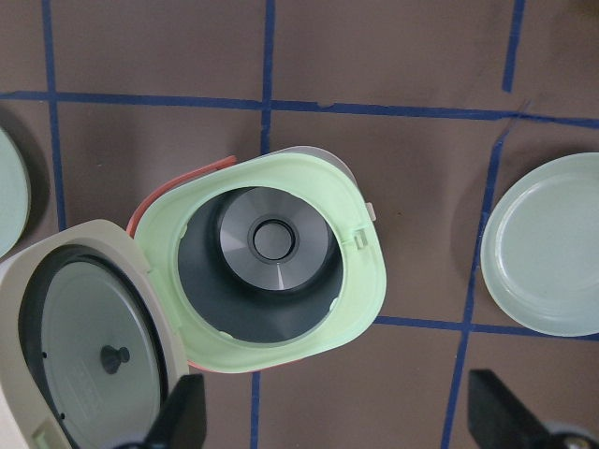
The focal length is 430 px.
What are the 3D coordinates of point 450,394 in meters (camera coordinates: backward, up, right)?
(-0.528, -0.211, 0.178)

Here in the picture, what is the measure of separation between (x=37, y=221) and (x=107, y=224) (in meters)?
0.272

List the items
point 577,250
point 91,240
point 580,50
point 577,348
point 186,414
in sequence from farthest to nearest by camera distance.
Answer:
point 577,348 → point 577,250 → point 580,50 → point 91,240 → point 186,414

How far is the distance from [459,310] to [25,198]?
522 millimetres

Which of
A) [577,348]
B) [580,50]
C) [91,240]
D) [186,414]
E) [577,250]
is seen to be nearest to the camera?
[186,414]

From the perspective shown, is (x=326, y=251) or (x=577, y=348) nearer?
(x=326, y=251)

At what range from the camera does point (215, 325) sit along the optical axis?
14.80 inches

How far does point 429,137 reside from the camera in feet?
1.499

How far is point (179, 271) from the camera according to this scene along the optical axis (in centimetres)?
35.9

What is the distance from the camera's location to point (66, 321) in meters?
0.283

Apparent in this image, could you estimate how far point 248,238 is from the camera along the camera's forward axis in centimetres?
43.8

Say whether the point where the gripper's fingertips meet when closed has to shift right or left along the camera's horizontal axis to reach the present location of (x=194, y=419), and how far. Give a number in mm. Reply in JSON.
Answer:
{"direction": "left", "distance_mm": 45}

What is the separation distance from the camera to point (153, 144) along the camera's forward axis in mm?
483

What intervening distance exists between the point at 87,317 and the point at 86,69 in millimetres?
301

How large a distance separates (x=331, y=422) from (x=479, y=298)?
24.2 cm

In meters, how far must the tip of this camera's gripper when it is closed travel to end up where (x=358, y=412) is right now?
0.429

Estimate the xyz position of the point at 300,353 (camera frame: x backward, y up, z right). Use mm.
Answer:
(-338, -103, -3)

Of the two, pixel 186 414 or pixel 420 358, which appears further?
pixel 420 358

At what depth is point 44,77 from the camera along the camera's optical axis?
47.4 centimetres

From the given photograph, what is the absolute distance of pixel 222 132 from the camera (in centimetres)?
47.3

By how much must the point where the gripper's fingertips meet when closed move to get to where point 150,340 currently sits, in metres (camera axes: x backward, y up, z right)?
(-0.163, -0.029, -0.127)

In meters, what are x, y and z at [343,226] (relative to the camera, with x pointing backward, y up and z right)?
(-0.302, -0.004, 0.026)

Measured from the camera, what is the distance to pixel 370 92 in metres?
0.450

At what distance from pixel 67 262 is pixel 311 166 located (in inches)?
6.93

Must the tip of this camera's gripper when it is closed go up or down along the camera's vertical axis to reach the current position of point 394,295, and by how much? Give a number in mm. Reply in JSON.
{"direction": "down", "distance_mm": 25}

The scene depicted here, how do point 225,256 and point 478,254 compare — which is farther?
point 478,254

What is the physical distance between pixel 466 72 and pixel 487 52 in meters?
0.026
